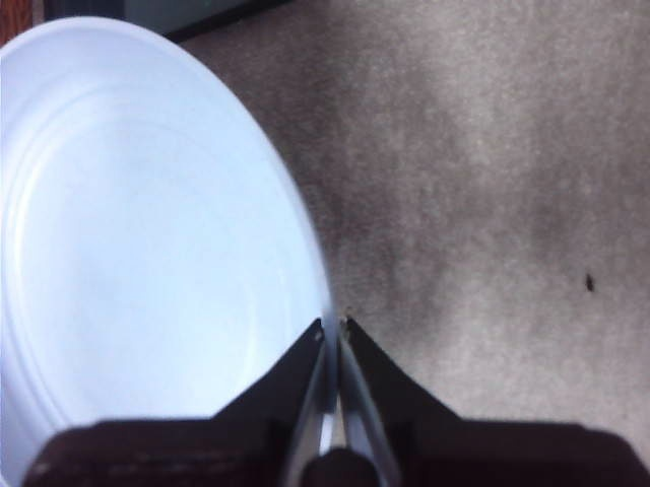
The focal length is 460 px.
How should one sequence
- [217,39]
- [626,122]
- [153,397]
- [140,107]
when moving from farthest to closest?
[217,39] > [153,397] > [140,107] > [626,122]

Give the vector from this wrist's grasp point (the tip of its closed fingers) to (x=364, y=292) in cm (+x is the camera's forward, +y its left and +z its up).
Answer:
(6.1, -1.1, 0.9)

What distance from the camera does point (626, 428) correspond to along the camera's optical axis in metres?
0.142

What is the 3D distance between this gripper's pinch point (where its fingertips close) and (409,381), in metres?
0.034

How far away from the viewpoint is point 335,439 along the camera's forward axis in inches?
7.08

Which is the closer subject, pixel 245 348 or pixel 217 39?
pixel 245 348

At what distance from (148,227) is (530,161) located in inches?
5.50

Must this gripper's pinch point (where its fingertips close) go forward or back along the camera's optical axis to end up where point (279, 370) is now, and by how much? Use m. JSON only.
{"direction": "back", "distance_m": 0.026}

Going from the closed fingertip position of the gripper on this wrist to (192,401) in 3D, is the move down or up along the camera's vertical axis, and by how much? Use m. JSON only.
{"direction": "down", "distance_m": 0.033}

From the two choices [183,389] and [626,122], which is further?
[183,389]

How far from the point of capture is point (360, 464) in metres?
0.066

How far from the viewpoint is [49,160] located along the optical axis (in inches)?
7.23

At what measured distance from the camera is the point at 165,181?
6.63 inches

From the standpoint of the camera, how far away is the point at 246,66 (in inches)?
8.22

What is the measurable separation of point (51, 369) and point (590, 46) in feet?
0.803

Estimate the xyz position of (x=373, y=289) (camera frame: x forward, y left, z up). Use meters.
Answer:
(0.182, -0.016, -0.019)

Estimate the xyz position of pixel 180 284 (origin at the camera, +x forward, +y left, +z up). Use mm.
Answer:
(175, 58, -16)

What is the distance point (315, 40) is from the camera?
0.626 ft

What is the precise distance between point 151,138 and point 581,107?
14.5 centimetres

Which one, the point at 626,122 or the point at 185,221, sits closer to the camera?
the point at 626,122

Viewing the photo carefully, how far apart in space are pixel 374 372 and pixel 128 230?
12.6 centimetres

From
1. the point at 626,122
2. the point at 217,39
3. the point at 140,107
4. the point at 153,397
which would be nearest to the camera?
the point at 626,122

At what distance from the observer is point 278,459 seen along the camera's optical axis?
68 millimetres

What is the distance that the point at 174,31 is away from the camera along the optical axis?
21.8 centimetres

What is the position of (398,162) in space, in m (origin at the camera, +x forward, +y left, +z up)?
(0.175, -0.025, 0.030)

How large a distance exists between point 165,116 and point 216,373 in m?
0.096

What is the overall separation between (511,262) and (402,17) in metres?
0.099
